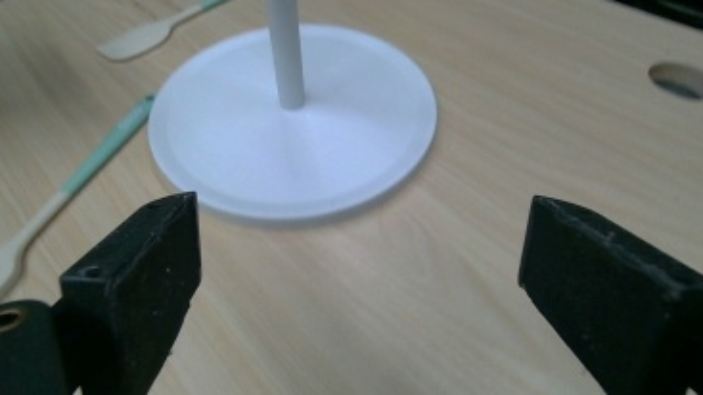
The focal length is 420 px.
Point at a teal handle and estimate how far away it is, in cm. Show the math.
Position in the image: (129, 125)
Edges: (65, 191), (152, 101)
Apparent size = √((152 − 65)² + (191 − 101)²) = 125 px
Physical size ≈ 9.1 cm
Distance from the camera = focal length × physical size ÷ apparent size = 420 × 9.1 ÷ 125 = 30.6 cm
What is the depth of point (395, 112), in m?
0.298
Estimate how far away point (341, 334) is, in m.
0.210
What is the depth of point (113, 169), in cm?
28.6
